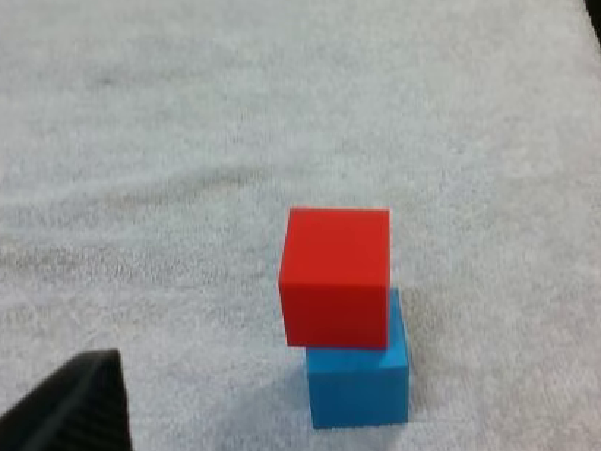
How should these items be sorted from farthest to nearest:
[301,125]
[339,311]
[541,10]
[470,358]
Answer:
[541,10] > [301,125] > [470,358] > [339,311]

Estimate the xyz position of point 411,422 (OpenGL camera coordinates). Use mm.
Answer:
(43, -77, -348)

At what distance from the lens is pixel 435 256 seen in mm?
409

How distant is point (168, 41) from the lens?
1.784 ft

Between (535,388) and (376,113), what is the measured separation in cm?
18.8

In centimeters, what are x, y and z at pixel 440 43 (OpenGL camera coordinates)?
(8.3, 10.8, -52.7)

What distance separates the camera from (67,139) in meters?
0.483

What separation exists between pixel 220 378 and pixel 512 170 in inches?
7.26

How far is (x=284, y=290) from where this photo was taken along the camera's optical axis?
12.11 inches

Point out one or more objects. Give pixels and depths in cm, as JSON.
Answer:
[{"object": "blue cube", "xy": [360, 384], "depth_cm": 32.9}, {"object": "red cube", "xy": [337, 277], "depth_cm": 30.6}]

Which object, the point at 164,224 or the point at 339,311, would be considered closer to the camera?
the point at 339,311

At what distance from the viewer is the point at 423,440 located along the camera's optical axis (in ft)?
1.123

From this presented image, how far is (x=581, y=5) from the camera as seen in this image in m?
0.547

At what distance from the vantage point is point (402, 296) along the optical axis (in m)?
0.393

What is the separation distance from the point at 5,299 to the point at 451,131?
0.237 m

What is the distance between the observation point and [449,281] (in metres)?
0.397

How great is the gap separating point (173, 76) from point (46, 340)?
0.191 metres

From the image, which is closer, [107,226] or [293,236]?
[293,236]
